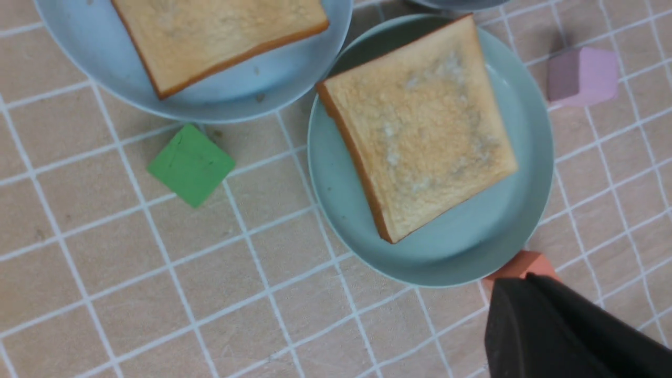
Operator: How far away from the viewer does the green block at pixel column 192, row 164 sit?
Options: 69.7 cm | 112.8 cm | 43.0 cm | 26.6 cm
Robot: 26.6 cm
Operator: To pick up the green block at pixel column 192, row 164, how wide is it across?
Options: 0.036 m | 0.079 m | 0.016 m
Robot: 0.036 m
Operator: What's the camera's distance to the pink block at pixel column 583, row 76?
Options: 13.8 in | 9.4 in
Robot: 13.8 in
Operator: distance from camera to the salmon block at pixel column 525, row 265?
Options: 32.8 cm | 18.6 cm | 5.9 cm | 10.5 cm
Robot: 32.8 cm
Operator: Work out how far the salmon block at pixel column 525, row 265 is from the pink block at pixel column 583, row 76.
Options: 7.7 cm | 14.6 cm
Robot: 14.6 cm
